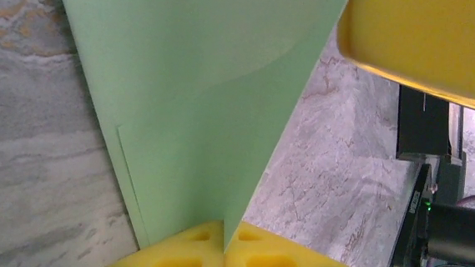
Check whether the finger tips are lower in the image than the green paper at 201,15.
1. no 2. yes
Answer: 2. yes
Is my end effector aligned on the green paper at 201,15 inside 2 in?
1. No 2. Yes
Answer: 1. No
